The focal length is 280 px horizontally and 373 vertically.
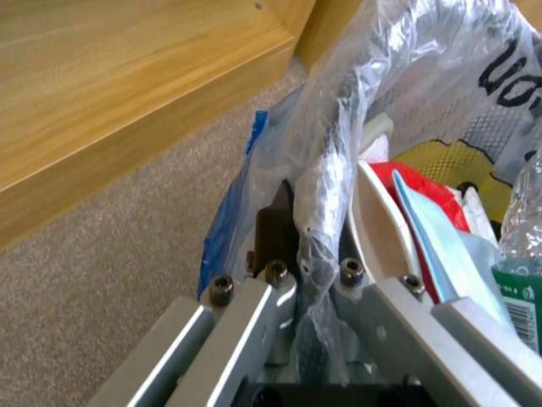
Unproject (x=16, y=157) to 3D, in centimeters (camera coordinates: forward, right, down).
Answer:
(27.3, -25.6, -3.6)

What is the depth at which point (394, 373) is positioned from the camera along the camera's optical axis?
0.081 m

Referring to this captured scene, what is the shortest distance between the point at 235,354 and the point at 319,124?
3.07 inches

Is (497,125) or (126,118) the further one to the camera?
(126,118)

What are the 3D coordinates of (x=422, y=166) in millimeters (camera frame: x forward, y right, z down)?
(190, 106, -20)

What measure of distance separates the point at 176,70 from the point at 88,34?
4.35 inches

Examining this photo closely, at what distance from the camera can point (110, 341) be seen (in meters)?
0.331

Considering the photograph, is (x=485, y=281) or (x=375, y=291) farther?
(x=485, y=281)

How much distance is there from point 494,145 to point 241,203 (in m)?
0.164

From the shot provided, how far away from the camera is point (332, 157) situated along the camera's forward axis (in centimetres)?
11.0

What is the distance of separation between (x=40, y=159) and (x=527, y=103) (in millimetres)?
405

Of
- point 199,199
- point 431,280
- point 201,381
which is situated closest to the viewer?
point 201,381

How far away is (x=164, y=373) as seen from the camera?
0.068 m

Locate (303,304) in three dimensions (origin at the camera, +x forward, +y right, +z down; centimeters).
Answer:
(10.1, 1.2, 2.7)

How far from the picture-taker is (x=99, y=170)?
0.349 meters

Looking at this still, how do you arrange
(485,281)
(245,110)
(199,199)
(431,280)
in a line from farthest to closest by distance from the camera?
1. (245,110)
2. (199,199)
3. (485,281)
4. (431,280)

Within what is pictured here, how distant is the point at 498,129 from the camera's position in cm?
16.8

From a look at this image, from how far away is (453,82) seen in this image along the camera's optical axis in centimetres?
15.4

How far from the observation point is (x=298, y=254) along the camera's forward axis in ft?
0.340

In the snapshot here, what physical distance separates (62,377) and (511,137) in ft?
1.448

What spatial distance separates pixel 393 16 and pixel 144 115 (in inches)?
12.06

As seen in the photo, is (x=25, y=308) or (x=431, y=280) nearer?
(x=431, y=280)

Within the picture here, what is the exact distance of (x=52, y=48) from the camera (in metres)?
0.323
